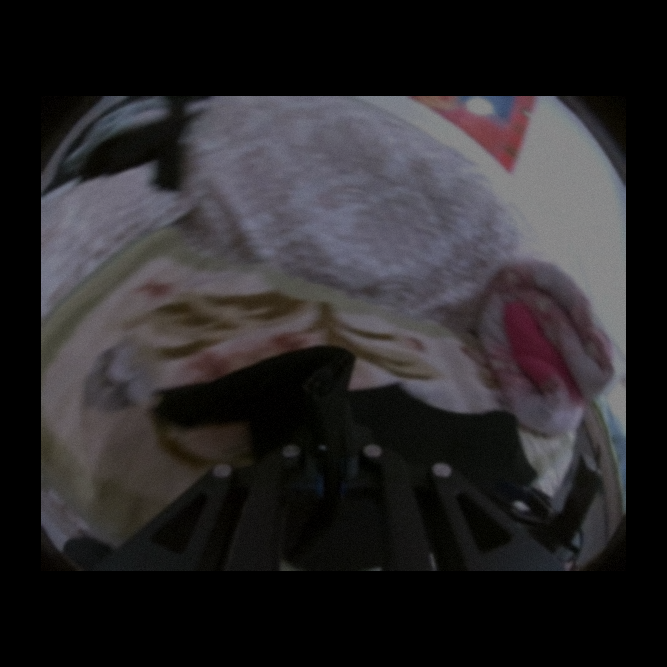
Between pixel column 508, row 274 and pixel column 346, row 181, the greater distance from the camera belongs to pixel column 508, row 274.
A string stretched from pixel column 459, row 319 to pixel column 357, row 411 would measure 0.525 m.
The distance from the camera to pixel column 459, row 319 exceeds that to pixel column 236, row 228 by 0.222 m.
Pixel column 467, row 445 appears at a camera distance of 0.268 m.
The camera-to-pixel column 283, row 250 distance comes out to 0.435 m.
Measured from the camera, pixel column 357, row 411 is 0.260 m away.
